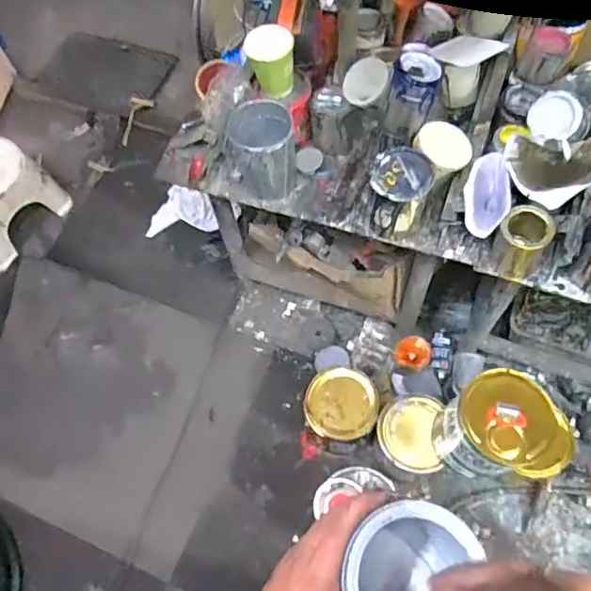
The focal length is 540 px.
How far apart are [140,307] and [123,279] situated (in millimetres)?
191

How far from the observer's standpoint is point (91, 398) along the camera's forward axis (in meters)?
1.489

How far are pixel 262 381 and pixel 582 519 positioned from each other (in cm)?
82.4

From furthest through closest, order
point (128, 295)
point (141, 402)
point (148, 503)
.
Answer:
point (128, 295) → point (141, 402) → point (148, 503)

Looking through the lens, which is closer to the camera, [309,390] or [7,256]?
[309,390]

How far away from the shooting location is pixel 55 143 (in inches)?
79.49

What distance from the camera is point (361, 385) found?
3.901 feet

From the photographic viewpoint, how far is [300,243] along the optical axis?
3.962 ft

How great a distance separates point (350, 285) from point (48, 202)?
1.087m

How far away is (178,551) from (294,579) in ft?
3.292

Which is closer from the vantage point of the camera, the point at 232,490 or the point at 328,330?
the point at 232,490

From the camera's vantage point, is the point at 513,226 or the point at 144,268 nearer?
the point at 513,226

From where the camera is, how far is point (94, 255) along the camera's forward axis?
1.780 meters

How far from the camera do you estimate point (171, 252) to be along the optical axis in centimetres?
171.6

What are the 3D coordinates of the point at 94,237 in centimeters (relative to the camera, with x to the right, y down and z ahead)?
(-67.2, -19.4, 181.5)

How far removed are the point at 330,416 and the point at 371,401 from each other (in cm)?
9.4

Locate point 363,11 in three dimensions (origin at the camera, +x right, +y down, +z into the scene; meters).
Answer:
(0.133, -0.553, 1.057)

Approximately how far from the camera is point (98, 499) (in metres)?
1.321

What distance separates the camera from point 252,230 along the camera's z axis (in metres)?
1.342

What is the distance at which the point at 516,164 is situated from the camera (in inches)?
33.40

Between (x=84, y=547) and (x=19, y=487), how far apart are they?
24.0cm

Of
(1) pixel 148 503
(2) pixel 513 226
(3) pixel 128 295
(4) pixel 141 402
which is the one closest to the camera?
(2) pixel 513 226

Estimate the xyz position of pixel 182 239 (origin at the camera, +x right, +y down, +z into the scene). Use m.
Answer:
(-0.357, -0.176, 1.709)
